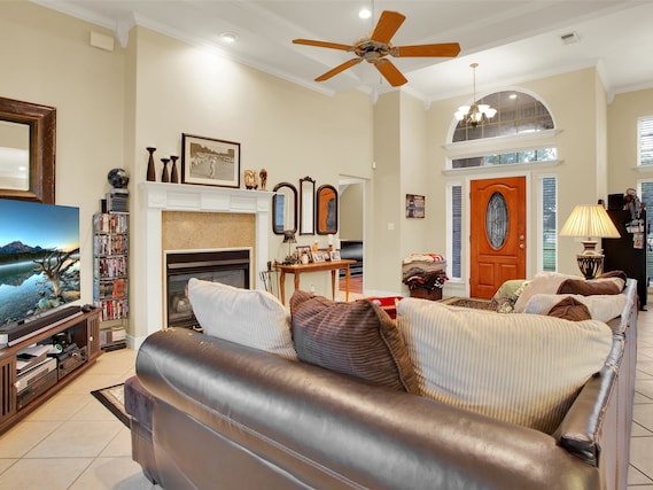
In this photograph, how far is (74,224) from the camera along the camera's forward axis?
10.5 feet

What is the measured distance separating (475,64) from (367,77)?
63.4 inches

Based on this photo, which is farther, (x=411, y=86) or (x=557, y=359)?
(x=411, y=86)

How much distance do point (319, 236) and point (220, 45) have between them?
9.06 feet

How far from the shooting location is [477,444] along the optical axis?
806mm

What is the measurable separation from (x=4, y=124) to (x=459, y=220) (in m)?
6.21

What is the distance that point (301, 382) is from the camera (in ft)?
3.66

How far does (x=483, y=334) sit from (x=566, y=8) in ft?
14.3

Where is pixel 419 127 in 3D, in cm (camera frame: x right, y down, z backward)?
(159, -201, -694)

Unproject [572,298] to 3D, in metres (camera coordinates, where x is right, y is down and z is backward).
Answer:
(0.89, 0.20, -1.47)

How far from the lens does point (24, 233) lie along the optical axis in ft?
8.57

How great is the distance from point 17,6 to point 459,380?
14.5 feet

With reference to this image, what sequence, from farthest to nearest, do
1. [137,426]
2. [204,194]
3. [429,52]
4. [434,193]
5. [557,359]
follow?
[434,193] → [204,194] → [429,52] → [137,426] → [557,359]

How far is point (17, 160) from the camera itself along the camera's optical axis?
336 cm

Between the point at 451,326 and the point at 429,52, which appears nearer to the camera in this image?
the point at 451,326

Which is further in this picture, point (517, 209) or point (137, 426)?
point (517, 209)

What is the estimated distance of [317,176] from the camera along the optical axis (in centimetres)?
578

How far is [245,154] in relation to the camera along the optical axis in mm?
4826

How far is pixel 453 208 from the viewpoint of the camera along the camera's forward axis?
277 inches

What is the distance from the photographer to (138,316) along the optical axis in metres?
3.92

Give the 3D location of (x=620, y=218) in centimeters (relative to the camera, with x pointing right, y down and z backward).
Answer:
(414, -37, -573)

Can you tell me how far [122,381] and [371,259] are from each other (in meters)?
4.45

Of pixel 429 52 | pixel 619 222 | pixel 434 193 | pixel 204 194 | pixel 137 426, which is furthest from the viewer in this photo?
pixel 434 193
